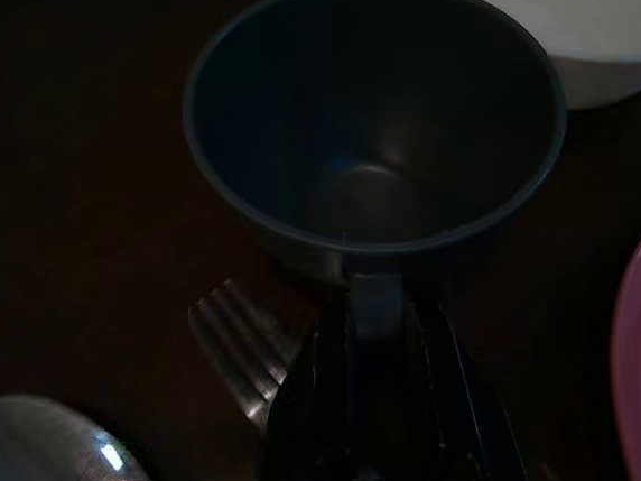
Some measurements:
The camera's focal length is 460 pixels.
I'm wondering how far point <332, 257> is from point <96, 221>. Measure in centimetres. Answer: 13 cm
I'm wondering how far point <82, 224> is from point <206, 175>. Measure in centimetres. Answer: 11 cm
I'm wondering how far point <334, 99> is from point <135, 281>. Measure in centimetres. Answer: 10 cm
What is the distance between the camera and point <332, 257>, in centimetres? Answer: Point <332, 257> sits about 9 cm away.
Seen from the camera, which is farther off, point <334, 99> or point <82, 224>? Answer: That's point <82, 224>.
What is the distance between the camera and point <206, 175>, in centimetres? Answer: Around 10 cm.
